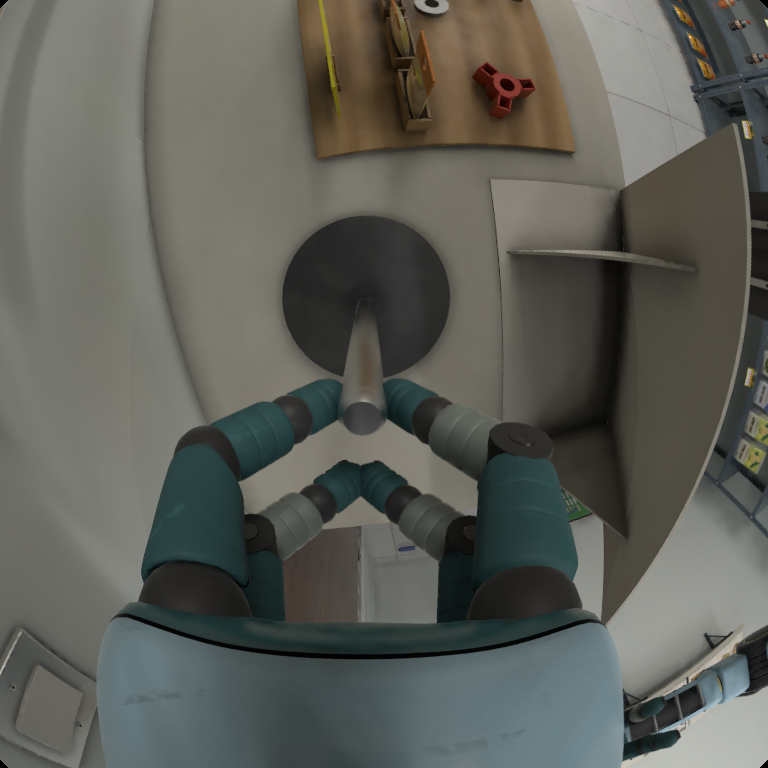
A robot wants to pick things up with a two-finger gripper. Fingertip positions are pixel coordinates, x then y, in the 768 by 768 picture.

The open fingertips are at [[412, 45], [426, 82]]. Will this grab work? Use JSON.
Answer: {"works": false, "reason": "finger_hits_object"}

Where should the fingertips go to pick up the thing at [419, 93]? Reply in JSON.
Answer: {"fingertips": [[403, 63], [437, 74]]}

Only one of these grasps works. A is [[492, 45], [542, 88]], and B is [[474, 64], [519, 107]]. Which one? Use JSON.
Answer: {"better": "B", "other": "misses"}

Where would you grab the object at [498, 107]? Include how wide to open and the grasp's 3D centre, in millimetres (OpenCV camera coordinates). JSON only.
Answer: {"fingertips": [[469, 66], [524, 108]], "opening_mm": 77, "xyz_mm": [124, -325, 232]}

